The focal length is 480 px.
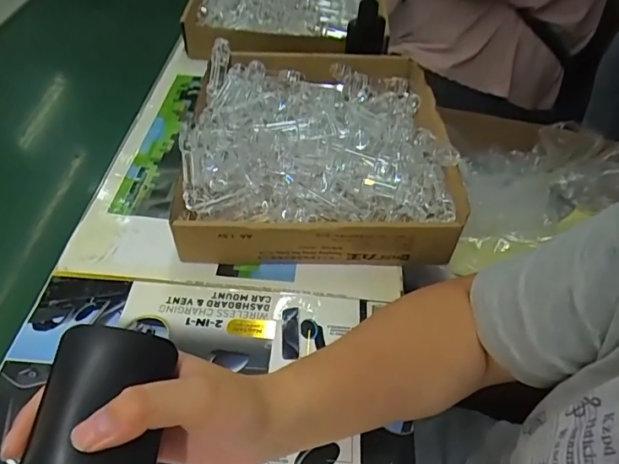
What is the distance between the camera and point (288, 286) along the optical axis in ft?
1.522

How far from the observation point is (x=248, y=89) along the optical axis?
58.8 centimetres

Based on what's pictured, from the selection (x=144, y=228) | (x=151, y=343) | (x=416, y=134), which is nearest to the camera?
(x=151, y=343)

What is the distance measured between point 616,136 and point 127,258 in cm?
69.6

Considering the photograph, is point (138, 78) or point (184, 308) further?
point (138, 78)

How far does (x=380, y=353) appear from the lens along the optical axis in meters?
0.343

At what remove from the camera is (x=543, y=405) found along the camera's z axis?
0.344 m

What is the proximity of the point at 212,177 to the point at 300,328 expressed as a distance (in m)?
0.176

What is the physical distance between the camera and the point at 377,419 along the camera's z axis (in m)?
0.340

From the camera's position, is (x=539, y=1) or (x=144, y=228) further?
(x=539, y=1)

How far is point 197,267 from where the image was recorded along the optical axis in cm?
47.6

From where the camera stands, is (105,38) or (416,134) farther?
(105,38)

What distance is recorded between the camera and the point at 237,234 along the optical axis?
1.465 ft

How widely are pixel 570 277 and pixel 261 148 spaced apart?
31.6 cm

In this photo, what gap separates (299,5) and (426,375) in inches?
26.60

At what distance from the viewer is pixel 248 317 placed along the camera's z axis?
44.3cm

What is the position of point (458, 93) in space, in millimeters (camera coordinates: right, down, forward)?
(296, -276, 962)

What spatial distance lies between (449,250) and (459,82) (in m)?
0.572

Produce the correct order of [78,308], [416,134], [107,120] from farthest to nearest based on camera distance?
[107,120]
[416,134]
[78,308]

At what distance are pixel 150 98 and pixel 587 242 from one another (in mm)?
551

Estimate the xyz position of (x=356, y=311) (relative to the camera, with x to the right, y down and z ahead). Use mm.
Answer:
(44, 74, 451)

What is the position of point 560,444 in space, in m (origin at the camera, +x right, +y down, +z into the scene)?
(0.148, 0.125, 0.284)

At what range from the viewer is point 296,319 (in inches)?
17.45
